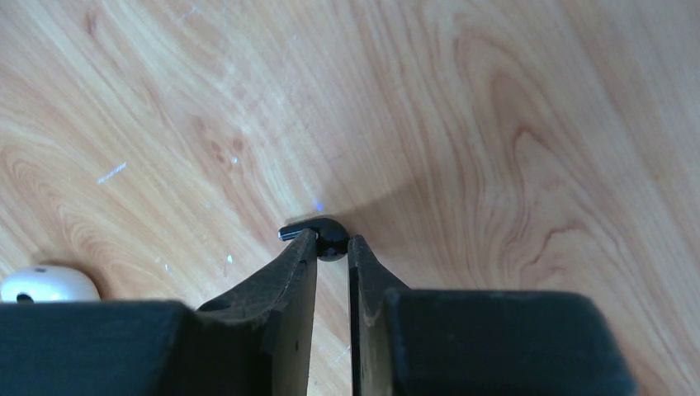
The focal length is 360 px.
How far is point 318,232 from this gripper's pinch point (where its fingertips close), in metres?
0.007

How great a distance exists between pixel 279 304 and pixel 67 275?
18.1cm

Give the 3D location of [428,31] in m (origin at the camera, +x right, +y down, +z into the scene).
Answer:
(0.027, -0.055, 0.118)

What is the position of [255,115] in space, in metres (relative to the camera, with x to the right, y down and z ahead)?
(-0.037, -0.032, 0.143)

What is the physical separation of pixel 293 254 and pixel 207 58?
0.281ft

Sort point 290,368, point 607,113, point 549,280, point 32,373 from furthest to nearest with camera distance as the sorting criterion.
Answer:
point 549,280, point 607,113, point 290,368, point 32,373

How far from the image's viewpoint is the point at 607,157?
11.8 cm

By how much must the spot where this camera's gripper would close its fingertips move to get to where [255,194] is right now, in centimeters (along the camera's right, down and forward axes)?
(-3.4, -1.9, 0.7)

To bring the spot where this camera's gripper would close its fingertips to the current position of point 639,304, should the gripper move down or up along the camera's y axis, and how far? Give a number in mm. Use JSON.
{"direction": "down", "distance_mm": 24}

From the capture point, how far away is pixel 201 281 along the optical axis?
183 mm

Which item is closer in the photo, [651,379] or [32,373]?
[32,373]

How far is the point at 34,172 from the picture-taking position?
184 mm

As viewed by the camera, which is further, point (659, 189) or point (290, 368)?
point (659, 189)

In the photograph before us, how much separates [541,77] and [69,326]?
0.432ft

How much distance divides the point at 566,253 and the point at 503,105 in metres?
0.06

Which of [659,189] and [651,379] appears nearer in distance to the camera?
[659,189]

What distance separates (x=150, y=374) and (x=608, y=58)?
5.45 inches

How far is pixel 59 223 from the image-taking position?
0.19 meters

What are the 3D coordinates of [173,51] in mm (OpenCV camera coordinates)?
(-69, -58, 141)

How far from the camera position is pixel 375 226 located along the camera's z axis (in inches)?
5.83

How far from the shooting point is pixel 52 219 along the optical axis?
0.19 metres

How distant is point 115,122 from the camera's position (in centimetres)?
16.0

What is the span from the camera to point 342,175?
143 mm

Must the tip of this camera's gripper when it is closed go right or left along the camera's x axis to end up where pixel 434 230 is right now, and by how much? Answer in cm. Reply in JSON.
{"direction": "right", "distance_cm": 4.1}

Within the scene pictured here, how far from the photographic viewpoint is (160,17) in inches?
5.42

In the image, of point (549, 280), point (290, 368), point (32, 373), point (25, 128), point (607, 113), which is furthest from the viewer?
point (25, 128)

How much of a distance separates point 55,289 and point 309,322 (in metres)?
0.16
